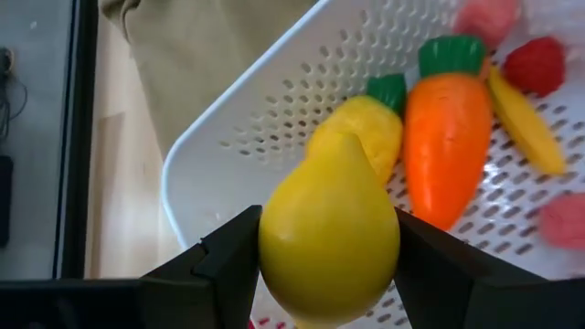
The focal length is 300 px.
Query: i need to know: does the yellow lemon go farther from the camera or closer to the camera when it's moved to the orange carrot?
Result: farther
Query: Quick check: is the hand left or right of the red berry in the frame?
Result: left
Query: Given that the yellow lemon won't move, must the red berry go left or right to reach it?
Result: left
